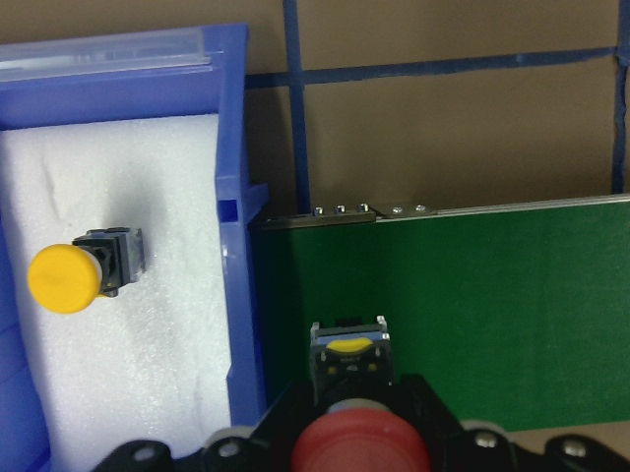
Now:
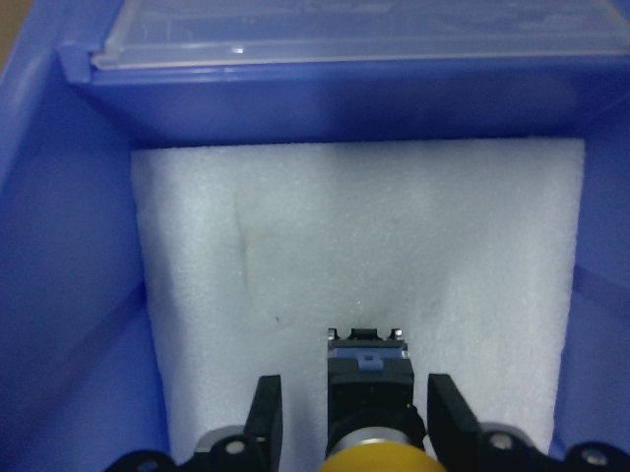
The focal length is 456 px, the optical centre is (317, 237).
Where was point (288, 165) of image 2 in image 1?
[69, 137]
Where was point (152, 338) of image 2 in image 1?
[5, 240]
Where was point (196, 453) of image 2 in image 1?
on the gripper
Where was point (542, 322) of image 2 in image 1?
hidden
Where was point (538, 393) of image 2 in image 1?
hidden
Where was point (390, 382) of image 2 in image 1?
[101, 240]
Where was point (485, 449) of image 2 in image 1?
on the gripper
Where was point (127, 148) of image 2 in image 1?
out of view
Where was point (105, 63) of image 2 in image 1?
out of view
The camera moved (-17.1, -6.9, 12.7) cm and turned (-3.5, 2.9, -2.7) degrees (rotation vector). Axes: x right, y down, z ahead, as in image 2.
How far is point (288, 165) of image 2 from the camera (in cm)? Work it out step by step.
Match in image 1: (69, 137)
Lens distortion: small
Without the rotation = (69, 137) rotated by (3.5, -2.9, 2.7) degrees = (40, 91)
Disparity in x = 40 − 288 = -248 px
Pixels from centre = 40 − 317 = -277 px
Depth = (focal length × move right − pixels from centre × move ahead) ÷ disparity = (456 × (-17.1) − (-277) × 12.7) ÷ (-248) = (-7797.6 − (-3517.9)) ÷ (-248) = -4279.7 ÷ (-248) = 17.3 cm
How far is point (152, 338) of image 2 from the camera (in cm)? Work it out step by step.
Match in image 1: (5, 240)
Lens distortion: small
Without the rotation = (5, 240) rotated by (3.5, -2.9, 2.7) degrees = (-30, 196)
Disparity in x = -30 − 152 = -182 px
Pixels from centre = -30 − 317 = -347 px
Depth = (focal length × move right − pixels from centre × move ahead) ÷ disparity = (456 × (-17.1) − (-347) × 12.7) ÷ (-182) = (-7797.6 − (-4406.9)) ÷ (-182) = -3390.7 ÷ (-182) = 18.6 cm
